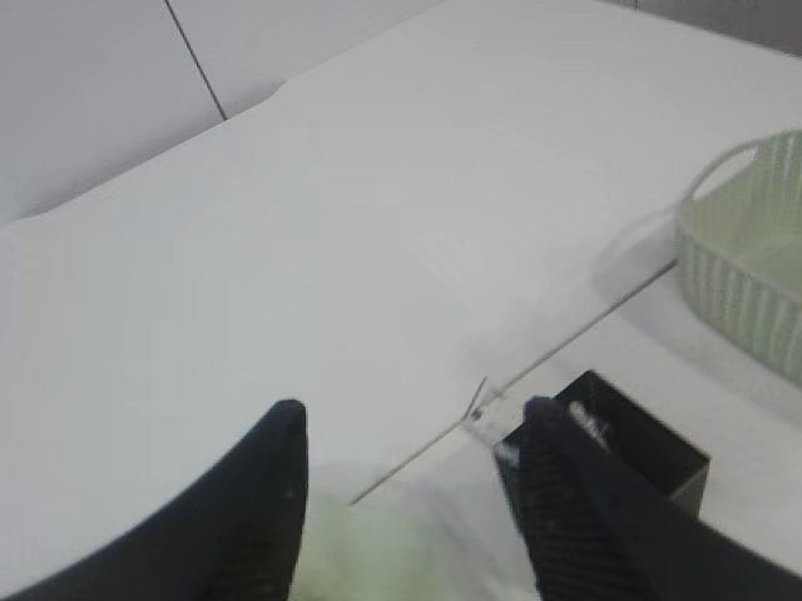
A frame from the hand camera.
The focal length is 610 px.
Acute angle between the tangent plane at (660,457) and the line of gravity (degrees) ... 4
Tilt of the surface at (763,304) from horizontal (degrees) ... 84
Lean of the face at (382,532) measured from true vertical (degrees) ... 45
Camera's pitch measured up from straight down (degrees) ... 44
